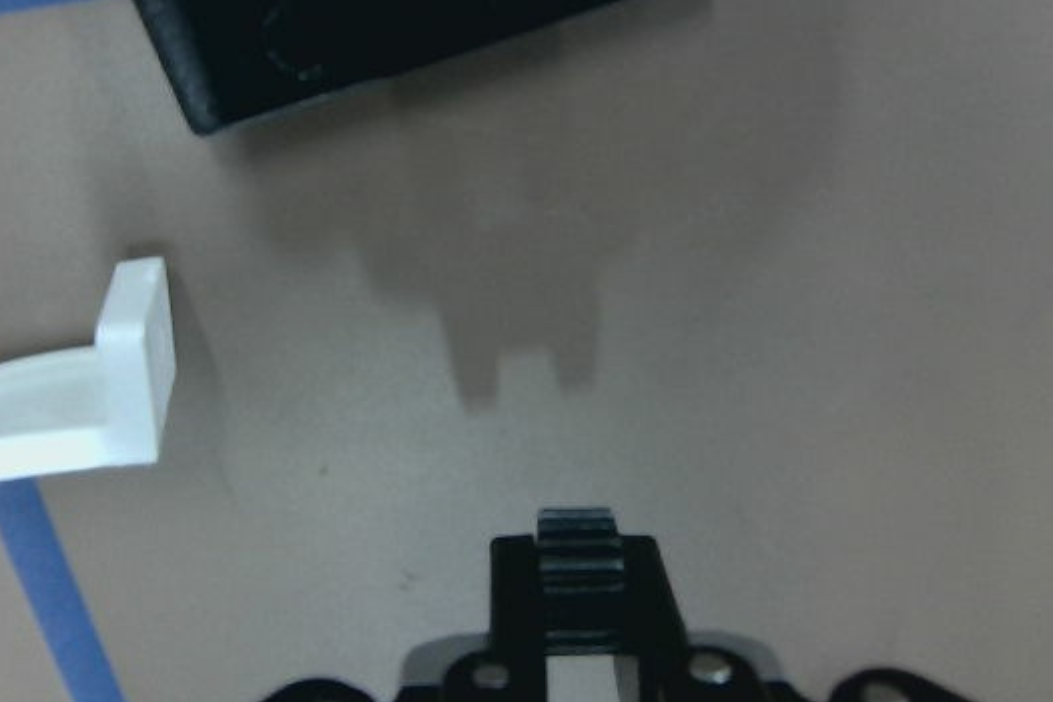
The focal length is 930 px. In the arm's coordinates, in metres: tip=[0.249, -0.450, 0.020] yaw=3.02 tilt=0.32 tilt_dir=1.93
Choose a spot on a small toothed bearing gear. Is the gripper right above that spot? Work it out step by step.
Small toothed bearing gear: pixel (580, 550)
Where the gripper would land: (535, 477)
Offset right in the picture: about -0.001 m
Offset up in the picture: about 0.015 m, after correcting for the viewing angle (in raw pixels, the point is below the landing spot)
Picture right, in the arm's axes = (cos(yaw), sin(yaw)) = (cos(3.02), sin(3.02)) = (-0.993, 0.121)
Picture up, in the arm's axes = (-sin(yaw), cos(yaw)) = (-0.121, -0.993)
Move = offset right * picture right + offset up * picture up = -0.001 * (-0.993, 0.121) + 0.015 * (-0.121, -0.993) = (-0.001, -0.015) m
Target = tip + move = (0.249, -0.450) + (-0.001, -0.015) = (0.248, -0.465) m
Length of the move = sqrt((-0.001)^2 + (-0.015)^2) = 0.015 m
Lined up (within 0.02 m)? 0.015 < 0.02, so yes
